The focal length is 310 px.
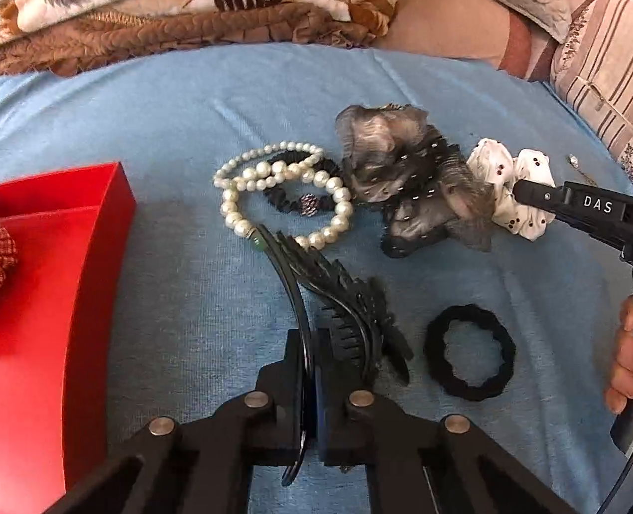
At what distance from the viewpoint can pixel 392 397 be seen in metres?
0.130

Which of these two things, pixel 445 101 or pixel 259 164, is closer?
pixel 259 164

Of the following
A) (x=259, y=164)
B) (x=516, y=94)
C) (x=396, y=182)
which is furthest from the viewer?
(x=516, y=94)

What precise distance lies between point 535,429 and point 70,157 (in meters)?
0.374

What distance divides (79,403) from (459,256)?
21.5cm

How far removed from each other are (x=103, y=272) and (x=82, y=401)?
6.2 cm

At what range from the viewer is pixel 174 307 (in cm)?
13.7

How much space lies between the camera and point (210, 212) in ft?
0.554

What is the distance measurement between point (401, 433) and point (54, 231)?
0.687ft

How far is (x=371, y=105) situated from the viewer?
0.826 ft

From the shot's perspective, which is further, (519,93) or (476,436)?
(519,93)

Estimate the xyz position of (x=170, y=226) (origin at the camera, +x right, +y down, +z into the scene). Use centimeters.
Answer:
(-8.3, -1.8, 16.0)

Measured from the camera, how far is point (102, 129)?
19.7cm

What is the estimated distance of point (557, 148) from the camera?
0.956 feet

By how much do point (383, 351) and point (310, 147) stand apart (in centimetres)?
13.8

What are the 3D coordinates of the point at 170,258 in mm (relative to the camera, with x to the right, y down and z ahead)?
(-78, 1, 150)

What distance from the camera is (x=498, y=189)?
0.186m

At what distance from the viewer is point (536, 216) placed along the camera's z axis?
183 mm

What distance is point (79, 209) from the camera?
15.1cm

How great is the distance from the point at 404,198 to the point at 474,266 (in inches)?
2.80

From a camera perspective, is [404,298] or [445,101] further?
[445,101]

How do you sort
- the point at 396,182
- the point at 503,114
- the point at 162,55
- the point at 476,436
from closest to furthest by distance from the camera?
1. the point at 476,436
2. the point at 396,182
3. the point at 162,55
4. the point at 503,114

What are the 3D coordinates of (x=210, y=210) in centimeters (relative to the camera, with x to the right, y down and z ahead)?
(-6.1, -2.7, 16.9)
